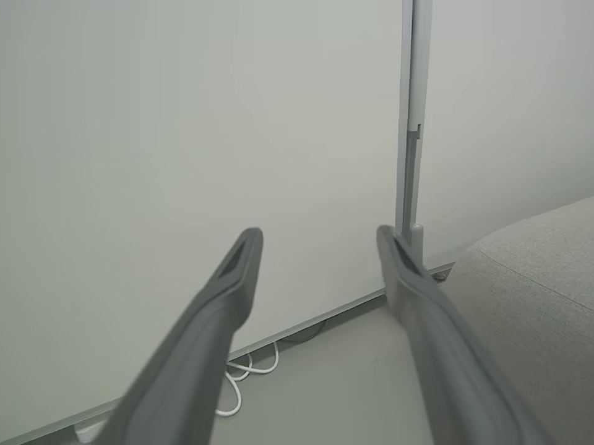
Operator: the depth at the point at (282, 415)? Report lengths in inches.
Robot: 24.2 inches
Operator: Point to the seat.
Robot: (581, 309)
